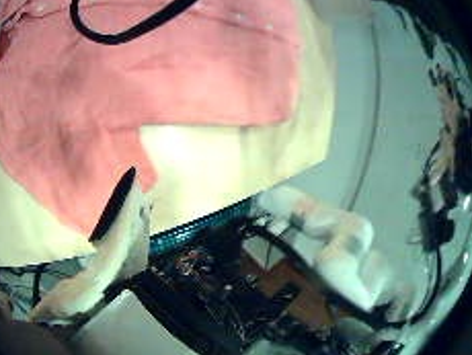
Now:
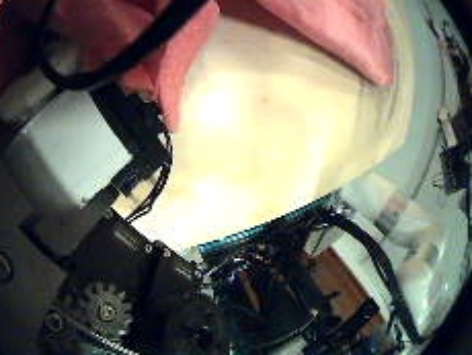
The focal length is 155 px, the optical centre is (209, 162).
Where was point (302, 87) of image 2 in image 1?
[193, 134]
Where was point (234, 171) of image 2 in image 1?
[154, 184]
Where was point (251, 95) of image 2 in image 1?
[159, 142]
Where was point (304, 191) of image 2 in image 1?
[211, 199]
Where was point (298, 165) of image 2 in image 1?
[199, 180]
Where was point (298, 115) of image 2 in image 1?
[192, 150]
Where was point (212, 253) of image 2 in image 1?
[156, 256]
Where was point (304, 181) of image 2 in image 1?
[209, 191]
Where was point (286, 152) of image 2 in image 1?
[187, 173]
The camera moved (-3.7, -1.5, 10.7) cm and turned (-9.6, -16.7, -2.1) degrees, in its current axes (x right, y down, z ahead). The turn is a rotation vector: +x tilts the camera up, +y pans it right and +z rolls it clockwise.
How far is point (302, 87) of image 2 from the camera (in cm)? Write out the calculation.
Match in image 1: (193, 134)
Lens distortion: too large to triangulate
Estimated depth: about 11.5 cm
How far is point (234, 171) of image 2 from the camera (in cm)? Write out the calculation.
Match in image 1: (154, 184)
Lens distortion: small
With the camera's turn undone = (154, 184) rotated by (9.6, 16.7, 2.1) degrees = (201, 156)
Parallax in x = 201 - 234 = -33 px
Pixels from centre = 201 - 209 = -8 px
Depth = (focal length * move right - pixels from centre * move ahead) / parallax = (155 * (-3.7) - (-8) * 10.7) / (-33) = (-573.5 - (-85.6)) / (-33) = -487.9 / (-33) = 14.8 cm
